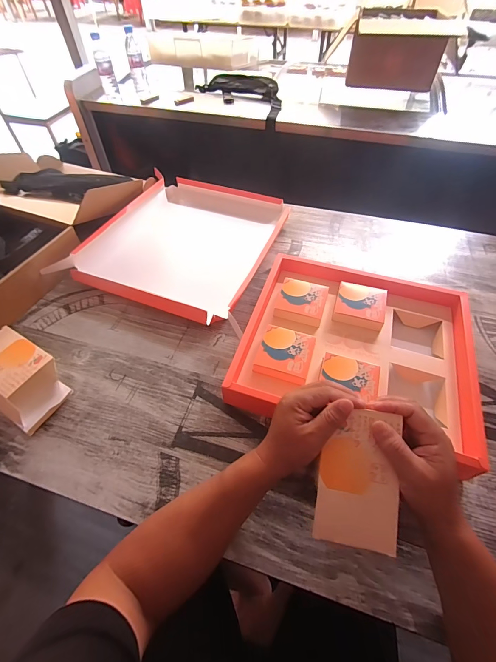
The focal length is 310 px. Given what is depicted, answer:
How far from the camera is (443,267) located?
69.1 centimetres

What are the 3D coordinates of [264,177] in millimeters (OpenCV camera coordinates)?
(100, -928, 1841)

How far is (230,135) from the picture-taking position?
1.77 metres

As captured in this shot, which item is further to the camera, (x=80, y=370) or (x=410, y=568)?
(x=80, y=370)

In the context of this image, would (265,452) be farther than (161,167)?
No

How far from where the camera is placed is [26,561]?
973 millimetres

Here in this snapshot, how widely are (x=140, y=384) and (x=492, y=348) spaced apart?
0.64 metres

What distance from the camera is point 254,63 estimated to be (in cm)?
143.4

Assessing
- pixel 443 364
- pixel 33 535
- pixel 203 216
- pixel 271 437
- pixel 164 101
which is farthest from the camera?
pixel 164 101

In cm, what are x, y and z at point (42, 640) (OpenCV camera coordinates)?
(-16.7, 25.1, 25.6)

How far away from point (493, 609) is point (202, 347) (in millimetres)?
477

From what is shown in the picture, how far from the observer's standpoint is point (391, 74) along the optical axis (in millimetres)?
1088

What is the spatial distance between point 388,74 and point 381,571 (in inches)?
56.84

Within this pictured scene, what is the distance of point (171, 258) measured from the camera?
72.5cm

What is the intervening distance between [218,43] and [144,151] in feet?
3.13

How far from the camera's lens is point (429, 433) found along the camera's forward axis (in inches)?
13.27

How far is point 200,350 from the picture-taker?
0.57 metres

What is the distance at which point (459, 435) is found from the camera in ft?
1.46

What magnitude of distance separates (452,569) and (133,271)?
27.22 inches

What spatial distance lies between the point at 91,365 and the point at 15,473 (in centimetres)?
18.6

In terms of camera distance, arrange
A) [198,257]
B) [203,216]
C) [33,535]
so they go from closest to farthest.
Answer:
[198,257] → [203,216] → [33,535]

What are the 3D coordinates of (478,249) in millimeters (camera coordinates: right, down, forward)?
(549, -194, 735)

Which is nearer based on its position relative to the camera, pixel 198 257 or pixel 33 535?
pixel 198 257
